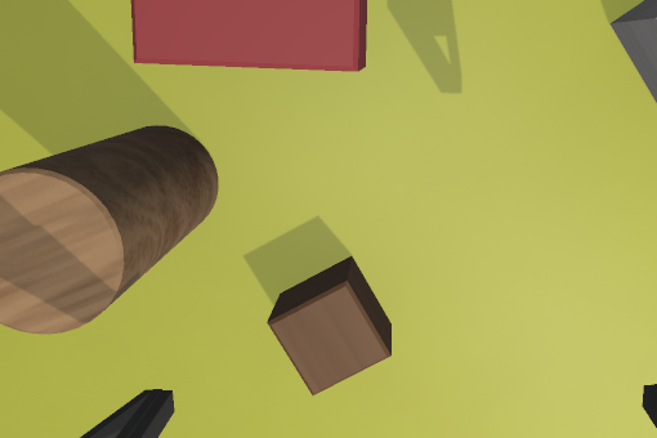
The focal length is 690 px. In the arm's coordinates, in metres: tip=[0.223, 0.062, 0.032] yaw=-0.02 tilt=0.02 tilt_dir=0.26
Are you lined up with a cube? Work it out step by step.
Cube: pixel (331, 326)
Going straight down, the gripper lands at: (401, 256)
Error right in the picture ≈ -0.023 m
Error up in the picture ≈ -0.014 m
Picture right, in the arm's axes = (cos(yaw), sin(yaw)) = (cos(-0.02), sin(-0.02)) = (1.000, -0.020)
Picture up, in the arm's axes = (-sin(yaw), cos(yaw)) = (0.020, 1.000)
Move = error right × picture right + error up × picture up = -0.023 × (1.000, -0.020) + (-0.014) × (0.020, 1.000) = (-0.023, -0.014) m
Target = tip + move = (0.223, 0.062) + (-0.023, -0.014) = (0.200, 0.048) m
Distance to move = √((-0.023)² + (-0.014)²) = 0.027 m
Lined up (within 0.02 m)? 0.027 ≥ 0.02, so no
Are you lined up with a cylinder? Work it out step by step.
Cylinder: pixel (95, 223)
Going straight down, the gripper lands at: (401, 256)
Error right in the picture ≈ -0.068 m
Error up in the picture ≈ 0.035 m
Picture right, in the arm's axes = (cos(yaw), sin(yaw)) = (cos(-0.02), sin(-0.02)) = (1.000, -0.020)
Picture up, in the arm's axes = (-sin(yaw), cos(yaw)) = (0.020, 1.000)
Move = error right × picture right + error up × picture up = -0.068 × (1.000, -0.020) + 0.035 × (0.020, 1.000) = (-0.067, 0.036) m
Target = tip + move = (0.223, 0.062) + (-0.067, 0.036) = (0.156, 0.098) m
Distance to move = √((-0.067)² + 0.036²) = 0.076 m
Lined up (within 0.02 m)? 0.076 ≥ 0.02, so no
